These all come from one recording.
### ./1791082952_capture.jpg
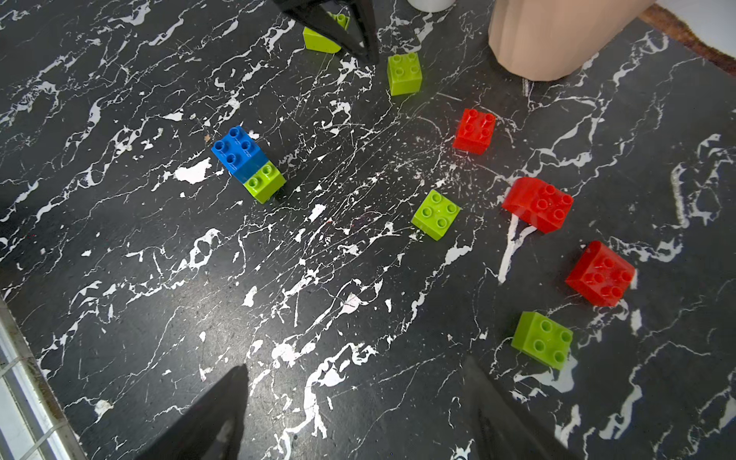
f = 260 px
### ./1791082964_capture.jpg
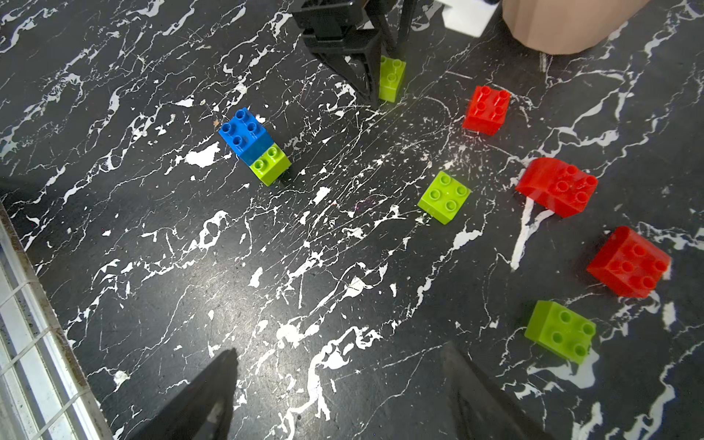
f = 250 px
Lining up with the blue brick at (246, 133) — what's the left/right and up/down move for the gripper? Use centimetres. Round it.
left: 8, up: 6

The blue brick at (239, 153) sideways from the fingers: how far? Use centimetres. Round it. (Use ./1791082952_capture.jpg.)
left: 10

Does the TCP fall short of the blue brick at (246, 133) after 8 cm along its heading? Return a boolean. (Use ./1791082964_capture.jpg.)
True

